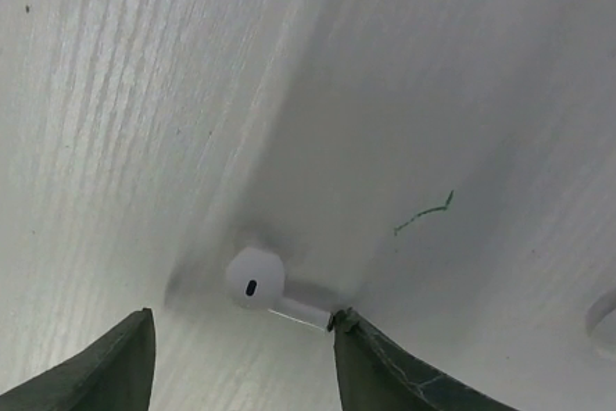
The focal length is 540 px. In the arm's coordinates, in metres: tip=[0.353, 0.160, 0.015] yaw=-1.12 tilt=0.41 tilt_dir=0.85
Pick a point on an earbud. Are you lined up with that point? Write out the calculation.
Earbud: at (255, 272)
Going straight down, the gripper lands at: (246, 313)
Gap right in the image ≈ 0.002 m
Gap up in the image ≈ 0.014 m
Image right, in the arm's axes = (cos(yaw), sin(yaw)) = (cos(-1.12), sin(-1.12)) = (0.436, -0.900)
Image up, in the arm's axes = (-sin(yaw), cos(yaw)) = (0.900, 0.436)
Move = gap right · image right + gap up · image up = 0.002 · (0.436, -0.900) + 0.014 · (0.900, 0.436) = (0.013, 0.004) m
Goal = tip + move = (0.353, 0.160) + (0.013, 0.004) = (0.366, 0.164) m
Distance to move = √(0.013² + 0.004²) = 0.014 m
Lined up (within 0.02 m)? 0.014 < 0.02, so yes
